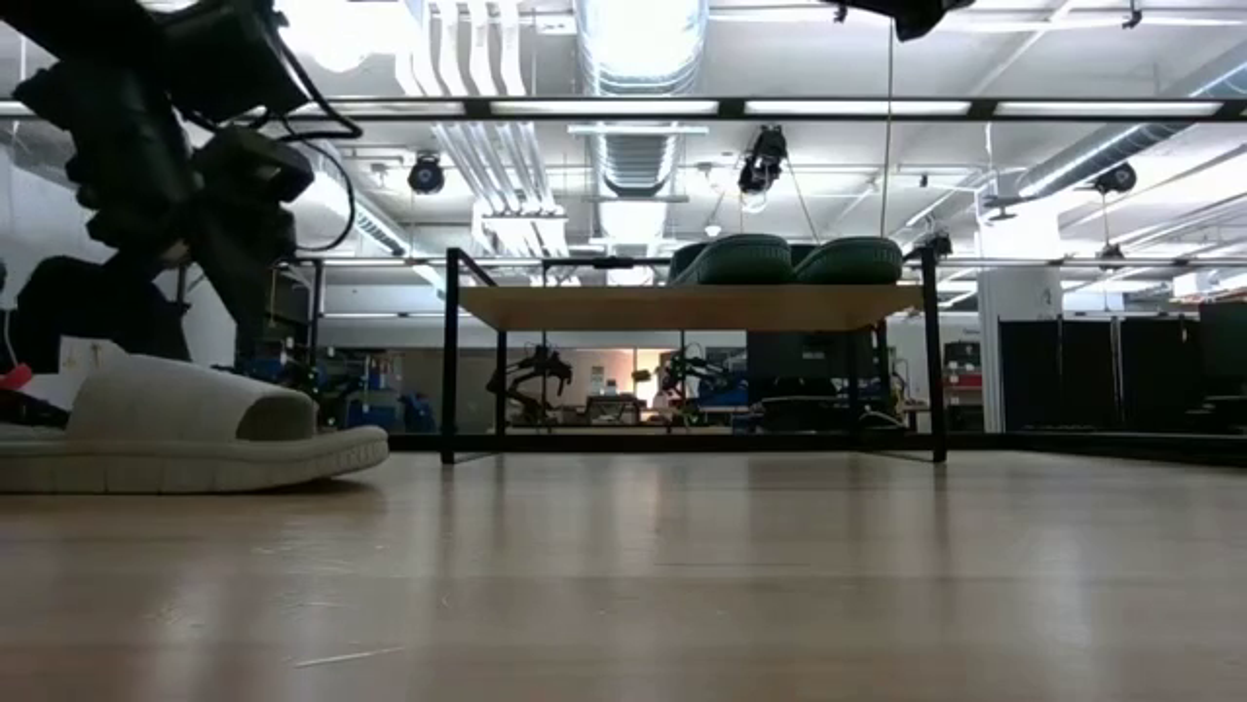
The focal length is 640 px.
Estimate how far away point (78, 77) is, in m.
0.368
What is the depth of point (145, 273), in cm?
37.9
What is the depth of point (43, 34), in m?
0.373
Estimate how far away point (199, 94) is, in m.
0.384
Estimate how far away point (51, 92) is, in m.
0.383
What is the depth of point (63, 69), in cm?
37.2
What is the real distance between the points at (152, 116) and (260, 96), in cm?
6.0
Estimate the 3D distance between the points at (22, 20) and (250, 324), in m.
0.232
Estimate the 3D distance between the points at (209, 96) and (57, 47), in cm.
9.6
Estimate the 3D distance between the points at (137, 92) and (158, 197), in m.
0.075
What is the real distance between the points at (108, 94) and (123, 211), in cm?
7.6
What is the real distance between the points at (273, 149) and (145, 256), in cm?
11.5
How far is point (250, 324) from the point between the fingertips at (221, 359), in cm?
3.3
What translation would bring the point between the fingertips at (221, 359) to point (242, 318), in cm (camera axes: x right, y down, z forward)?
2.1, -2.2, -1.5
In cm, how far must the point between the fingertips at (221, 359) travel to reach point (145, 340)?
4.6
